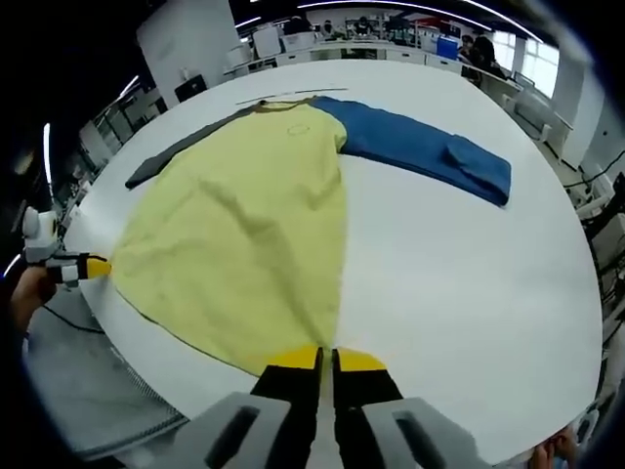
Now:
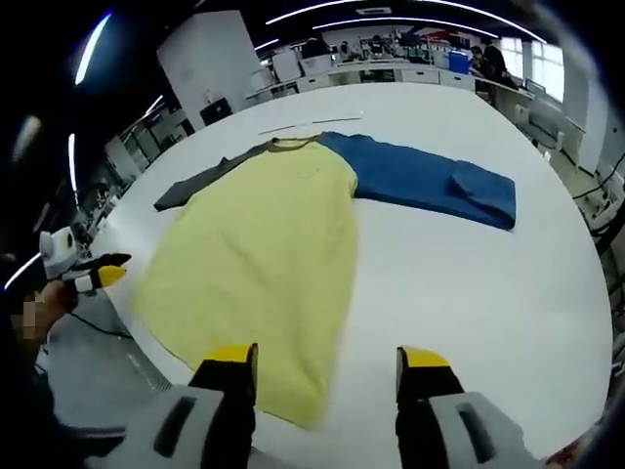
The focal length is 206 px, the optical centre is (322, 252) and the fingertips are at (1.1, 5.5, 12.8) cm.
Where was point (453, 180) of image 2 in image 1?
[448, 151]
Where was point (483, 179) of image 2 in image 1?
[479, 155]
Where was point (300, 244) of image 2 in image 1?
[290, 194]
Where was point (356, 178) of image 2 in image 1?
[346, 136]
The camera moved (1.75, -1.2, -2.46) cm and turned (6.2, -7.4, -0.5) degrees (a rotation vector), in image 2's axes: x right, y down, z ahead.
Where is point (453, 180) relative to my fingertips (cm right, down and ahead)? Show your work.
In image 1: (448, 151)
Lens distortion: too large to triangulate
Depth by eye: about 21.0 cm
Right of the camera: about 16.5 cm
Down from the camera: about -9.1 cm
Offset = (right, down, depth) - fingertips = (16.5, -9.1, 21.0) - (1.1, 5.5, 12.8) = (15.4, -14.6, 8.2) cm
Would closing now pinch that exact spot? no
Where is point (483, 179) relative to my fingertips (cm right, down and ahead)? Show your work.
In image 1: (479, 155)
Lens distortion: too large to triangulate
Depth by eye: about 20.0 cm
Right of the camera: about 21.5 cm
Down from the camera: about -9.7 cm
Offset = (right, down, depth) - fingertips = (21.5, -9.7, 20.0) - (1.1, 5.5, 12.8) = (20.4, -15.2, 7.2) cm
Would closing now pinch that exact spot? no
